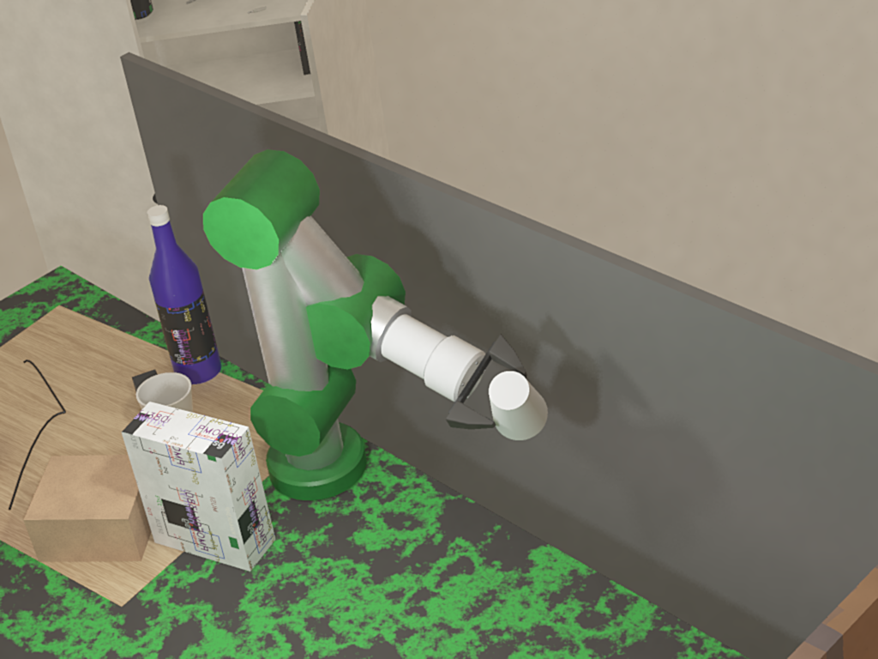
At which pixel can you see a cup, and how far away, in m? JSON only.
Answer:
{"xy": [516, 407], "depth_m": 2.071}

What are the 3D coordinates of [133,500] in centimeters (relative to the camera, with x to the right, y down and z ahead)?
(-41.9, 23.4, 223.0)

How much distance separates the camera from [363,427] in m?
2.884

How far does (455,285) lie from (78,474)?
2.031ft

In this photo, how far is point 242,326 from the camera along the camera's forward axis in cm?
301.7

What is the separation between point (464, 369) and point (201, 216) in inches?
37.61

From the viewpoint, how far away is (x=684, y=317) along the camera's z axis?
2114mm

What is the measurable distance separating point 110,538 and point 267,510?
0.220m

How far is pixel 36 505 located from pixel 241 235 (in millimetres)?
509

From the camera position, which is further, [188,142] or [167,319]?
[188,142]

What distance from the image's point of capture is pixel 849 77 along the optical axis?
15.546ft

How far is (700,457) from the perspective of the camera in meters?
2.241

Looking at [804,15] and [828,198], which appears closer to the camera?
[828,198]

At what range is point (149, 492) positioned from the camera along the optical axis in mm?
2210

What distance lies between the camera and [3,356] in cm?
267.8

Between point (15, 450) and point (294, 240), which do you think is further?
point (15, 450)

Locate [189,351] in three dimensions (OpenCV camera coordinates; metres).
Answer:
(-0.386, 0.034, 2.520)

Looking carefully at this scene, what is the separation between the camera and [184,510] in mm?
2196
